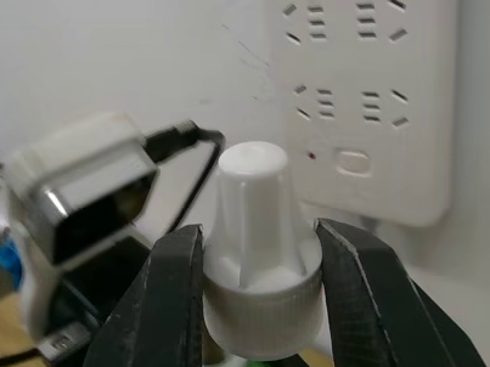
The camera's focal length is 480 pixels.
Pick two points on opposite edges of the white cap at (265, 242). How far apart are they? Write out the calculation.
Real size ≈ 4.6 cm
Edge pixels: (265, 141), (265, 360)
Size in pixels = 360 - 141 = 219 px
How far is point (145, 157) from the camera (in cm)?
15.8
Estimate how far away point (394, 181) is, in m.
0.246
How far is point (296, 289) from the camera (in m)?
0.092
